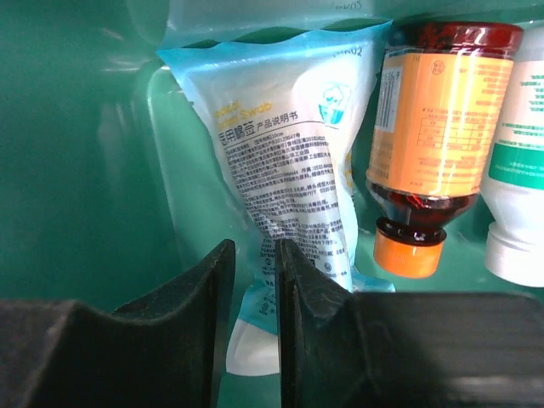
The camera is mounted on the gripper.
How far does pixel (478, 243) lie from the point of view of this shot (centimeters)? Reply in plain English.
The range from the camera to pixel (478, 243) is 17.3 centimeters.
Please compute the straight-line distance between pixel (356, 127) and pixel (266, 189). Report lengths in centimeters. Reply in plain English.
The direct distance between pixel (356, 127) and pixel (266, 189) works out to 4.8 centimeters.
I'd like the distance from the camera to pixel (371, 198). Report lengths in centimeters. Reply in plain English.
Looking through the camera, pixel (371, 198) is about 16.7 centimeters away.
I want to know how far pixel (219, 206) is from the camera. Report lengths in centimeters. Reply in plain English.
From the lens, pixel (219, 206) is about 17.8 centimeters away.
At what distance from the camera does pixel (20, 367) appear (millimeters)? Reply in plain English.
The depth of pixel (20, 367) is 29 millimeters.
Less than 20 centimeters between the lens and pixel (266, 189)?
yes
